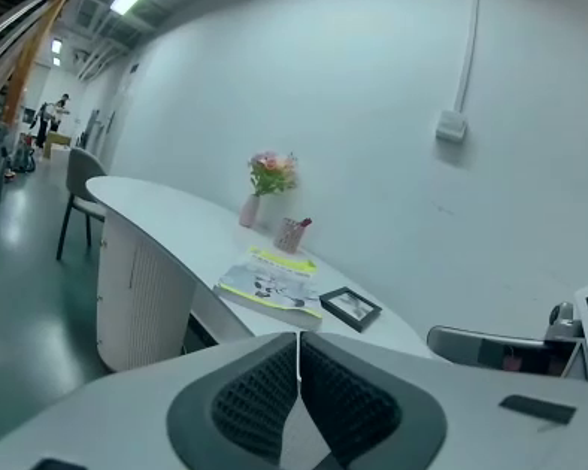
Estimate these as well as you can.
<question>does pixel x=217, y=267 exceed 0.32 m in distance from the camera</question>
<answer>Yes</answer>
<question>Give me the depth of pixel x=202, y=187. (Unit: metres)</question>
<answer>The distance between the lens and pixel x=202, y=187 is 1.19 m.</answer>
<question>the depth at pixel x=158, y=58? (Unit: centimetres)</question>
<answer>Measured from the camera, pixel x=158, y=58 is 180 cm away.</answer>
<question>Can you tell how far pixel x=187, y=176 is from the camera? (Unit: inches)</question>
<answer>The camera is separated from pixel x=187, y=176 by 50 in.</answer>
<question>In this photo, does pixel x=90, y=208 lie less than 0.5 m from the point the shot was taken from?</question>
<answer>No</answer>
